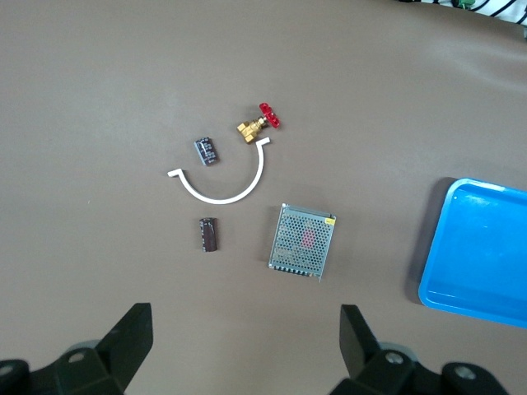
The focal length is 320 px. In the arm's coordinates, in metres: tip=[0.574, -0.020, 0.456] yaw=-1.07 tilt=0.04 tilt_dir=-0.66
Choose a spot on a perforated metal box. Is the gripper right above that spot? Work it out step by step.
Perforated metal box: pixel (305, 230)
Going straight down, the gripper lands at: (251, 216)
Gap right in the picture ~ 0.098 m
Gap up in the picture ~ -0.023 m
Picture right, in the arm's axes = (cos(yaw), sin(yaw)) = (cos(-1.07), sin(-1.07)) = (0.480, -0.877)
Picture up, in the arm's axes = (-sin(yaw), cos(yaw)) = (0.877, 0.480)
Move = gap right * picture right + gap up * picture up = 0.098 * (0.480, -0.877) + (-0.023) * (0.877, 0.480) = (0.027, -0.097) m
Target = tip + move = (0.574, -0.020) + (0.027, -0.097) = (0.601, -0.117) m
Distance to move = sqrt(0.027**2 + (-0.097)**2) = 0.101 m
Lined up (within 0.02 m)? 0.101 >= 0.02, so no
